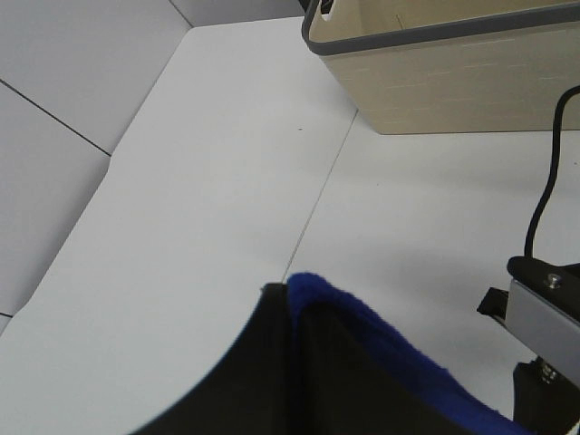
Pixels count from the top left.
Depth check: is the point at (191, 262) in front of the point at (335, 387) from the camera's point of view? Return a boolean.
False
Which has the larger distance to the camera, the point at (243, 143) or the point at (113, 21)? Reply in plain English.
In terms of distance to the camera, between the point at (243, 143) and the point at (113, 21) the larger belongs to the point at (113, 21).
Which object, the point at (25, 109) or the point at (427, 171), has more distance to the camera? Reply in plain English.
Between the point at (25, 109) and the point at (427, 171), the greater distance from the camera belongs to the point at (25, 109).
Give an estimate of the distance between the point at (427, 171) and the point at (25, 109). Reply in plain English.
The point at (427, 171) and the point at (25, 109) are 782 millimetres apart.
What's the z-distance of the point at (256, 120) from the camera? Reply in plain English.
Relative to the camera, the point at (256, 120) sits at a depth of 857 millimetres.
